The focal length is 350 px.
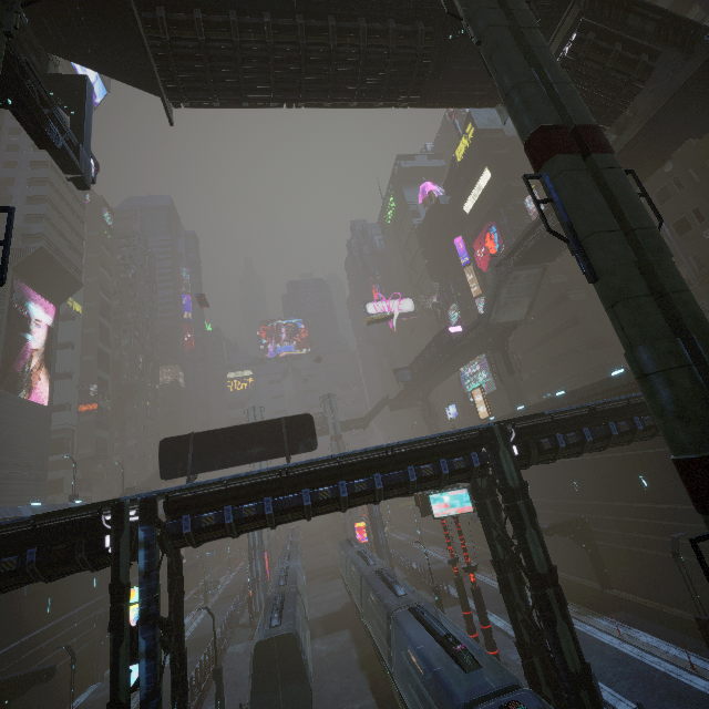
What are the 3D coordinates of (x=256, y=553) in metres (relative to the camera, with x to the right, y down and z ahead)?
(-11.01, 22.33, 39.81)

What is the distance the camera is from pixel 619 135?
20.5 metres

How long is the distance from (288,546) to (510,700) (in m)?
36.6

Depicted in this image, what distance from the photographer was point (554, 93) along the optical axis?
34.9ft

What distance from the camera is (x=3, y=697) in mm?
18938

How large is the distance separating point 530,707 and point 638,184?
15022mm

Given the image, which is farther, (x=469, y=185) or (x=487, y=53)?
(x=469, y=185)

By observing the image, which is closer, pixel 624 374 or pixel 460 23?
pixel 460 23

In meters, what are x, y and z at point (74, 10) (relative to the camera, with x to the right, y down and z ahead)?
(-11.28, -13.87, 14.30)

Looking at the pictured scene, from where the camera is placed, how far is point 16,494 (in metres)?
37.9

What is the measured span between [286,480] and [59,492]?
224 ft

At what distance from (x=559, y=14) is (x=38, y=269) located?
57.3 metres

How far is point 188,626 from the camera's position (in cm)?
3784

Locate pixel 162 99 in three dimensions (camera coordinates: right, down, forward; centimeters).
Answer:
(-868, -1154, 1602)

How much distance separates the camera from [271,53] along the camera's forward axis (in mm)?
14461

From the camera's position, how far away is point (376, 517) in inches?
1594

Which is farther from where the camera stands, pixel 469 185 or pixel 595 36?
pixel 469 185

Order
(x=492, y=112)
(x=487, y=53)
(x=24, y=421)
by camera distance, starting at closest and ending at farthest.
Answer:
(x=487, y=53), (x=24, y=421), (x=492, y=112)

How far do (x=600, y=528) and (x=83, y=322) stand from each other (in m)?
88.3

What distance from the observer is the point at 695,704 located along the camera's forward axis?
14.3m

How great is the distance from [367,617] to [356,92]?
102 feet

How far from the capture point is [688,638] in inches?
722

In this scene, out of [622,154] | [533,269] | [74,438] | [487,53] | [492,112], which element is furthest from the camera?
[74,438]
